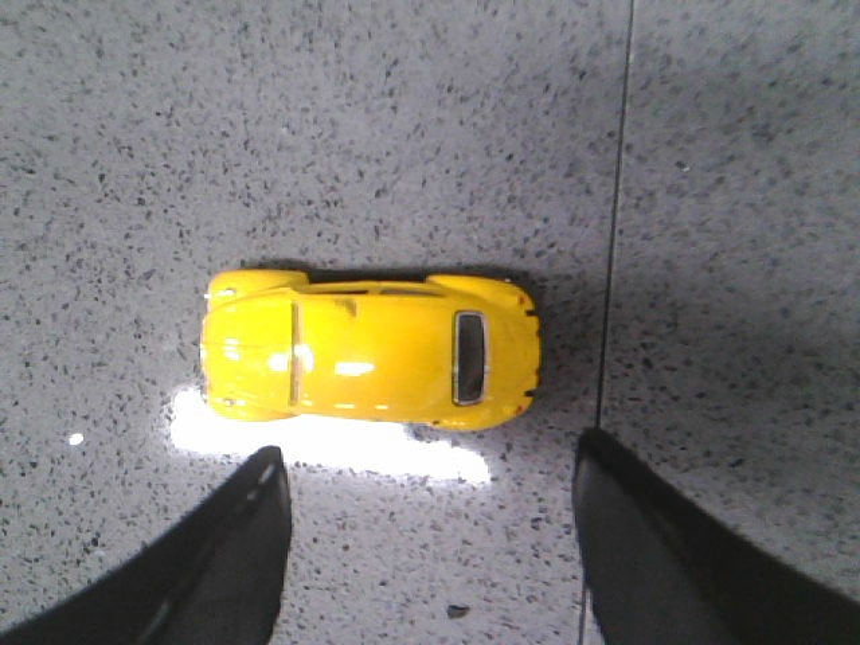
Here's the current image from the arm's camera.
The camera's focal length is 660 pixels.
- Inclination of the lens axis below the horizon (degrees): 84 degrees
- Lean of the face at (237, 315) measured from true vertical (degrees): 65 degrees
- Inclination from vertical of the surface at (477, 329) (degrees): 56 degrees
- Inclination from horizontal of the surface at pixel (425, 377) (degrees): 14 degrees
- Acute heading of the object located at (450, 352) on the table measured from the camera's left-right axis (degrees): 1 degree
